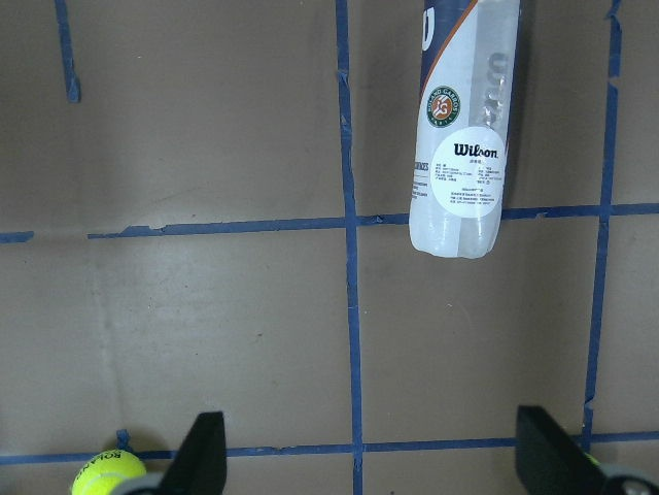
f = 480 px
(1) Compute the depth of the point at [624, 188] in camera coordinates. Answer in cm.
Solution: 44.1 cm, roughly.
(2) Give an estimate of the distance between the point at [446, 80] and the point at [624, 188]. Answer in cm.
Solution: Straight line: 21.4 cm.
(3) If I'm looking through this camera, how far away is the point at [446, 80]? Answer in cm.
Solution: Close to 35.8 cm.
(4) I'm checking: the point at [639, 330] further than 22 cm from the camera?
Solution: Yes.
